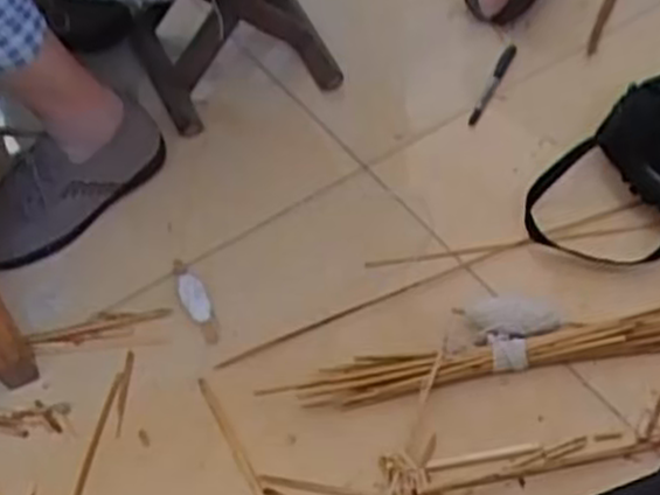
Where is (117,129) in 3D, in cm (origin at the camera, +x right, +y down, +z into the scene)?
(-22.1, -12.3, 98.2)

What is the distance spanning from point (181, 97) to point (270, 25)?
5.43 inches

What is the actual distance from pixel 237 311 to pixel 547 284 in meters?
0.304

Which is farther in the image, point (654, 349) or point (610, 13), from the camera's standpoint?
point (610, 13)

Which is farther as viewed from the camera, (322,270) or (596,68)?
(596,68)

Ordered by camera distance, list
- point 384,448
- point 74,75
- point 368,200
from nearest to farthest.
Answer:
point 384,448
point 74,75
point 368,200

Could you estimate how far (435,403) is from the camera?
836 mm

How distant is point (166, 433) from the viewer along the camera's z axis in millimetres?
838

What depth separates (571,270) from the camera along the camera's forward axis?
3.044 ft

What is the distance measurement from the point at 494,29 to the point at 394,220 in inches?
15.56

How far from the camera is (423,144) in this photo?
1065 millimetres

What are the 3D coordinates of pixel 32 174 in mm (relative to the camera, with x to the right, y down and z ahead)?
(-300, -74, 953)

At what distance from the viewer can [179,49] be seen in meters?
1.224

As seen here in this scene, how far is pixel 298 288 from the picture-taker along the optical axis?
0.918m

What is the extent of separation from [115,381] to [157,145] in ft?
0.905

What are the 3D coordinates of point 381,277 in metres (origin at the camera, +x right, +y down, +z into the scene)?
(0.051, 0.030, 0.935)

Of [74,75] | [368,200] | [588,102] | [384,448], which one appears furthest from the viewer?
[588,102]

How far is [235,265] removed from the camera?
949mm

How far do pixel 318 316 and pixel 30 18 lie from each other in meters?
0.376

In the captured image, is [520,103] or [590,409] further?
[520,103]

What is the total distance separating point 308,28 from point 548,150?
0.323 metres

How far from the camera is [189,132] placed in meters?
1.060

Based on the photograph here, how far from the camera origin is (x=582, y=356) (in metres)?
0.860
